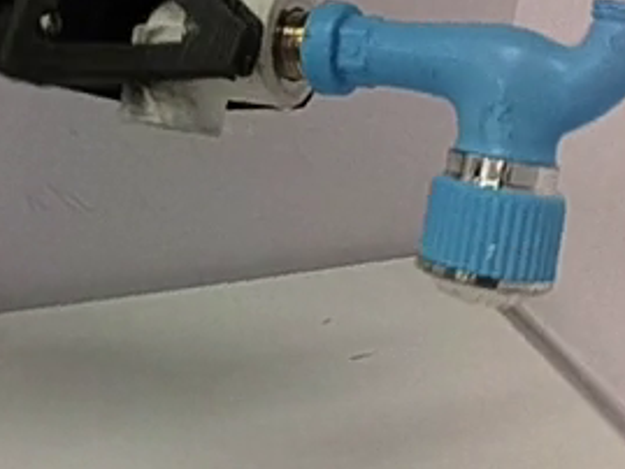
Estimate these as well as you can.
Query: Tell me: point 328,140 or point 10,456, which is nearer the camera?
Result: Between point 328,140 and point 10,456, the one that comes first in depth is point 10,456.
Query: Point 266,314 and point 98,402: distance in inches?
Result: The Euclidean distance from point 266,314 to point 98,402 measures 8.2 inches.
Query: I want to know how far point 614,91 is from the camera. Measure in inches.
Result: The z-distance from the camera to point 614,91 is 7.4 inches.
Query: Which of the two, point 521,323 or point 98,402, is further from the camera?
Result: Of the two, point 521,323 and point 98,402, the farther is point 521,323.
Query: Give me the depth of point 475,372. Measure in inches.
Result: The estimated depth of point 475,372 from the camera is 30.1 inches.
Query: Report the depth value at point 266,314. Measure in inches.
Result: In this image, the depth of point 266,314 is roughly 31.8 inches.
